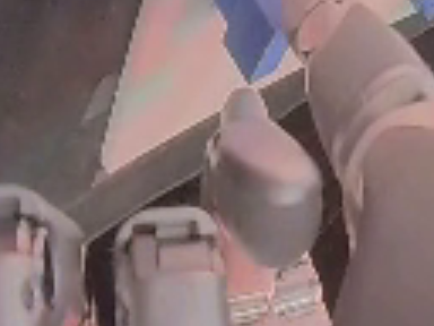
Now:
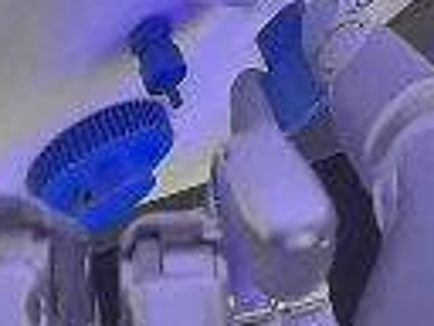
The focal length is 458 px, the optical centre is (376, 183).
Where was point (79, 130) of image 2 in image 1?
out of view
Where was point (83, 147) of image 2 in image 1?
out of view
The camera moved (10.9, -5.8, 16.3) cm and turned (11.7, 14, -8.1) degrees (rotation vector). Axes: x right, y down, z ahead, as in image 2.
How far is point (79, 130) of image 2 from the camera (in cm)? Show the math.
Same point in image 1: out of view, so can't triangulate
Depth ≈ 13.9 cm
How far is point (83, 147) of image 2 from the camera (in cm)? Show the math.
Same point in image 1: out of view, so can't triangulate
Depth ≈ 13.9 cm
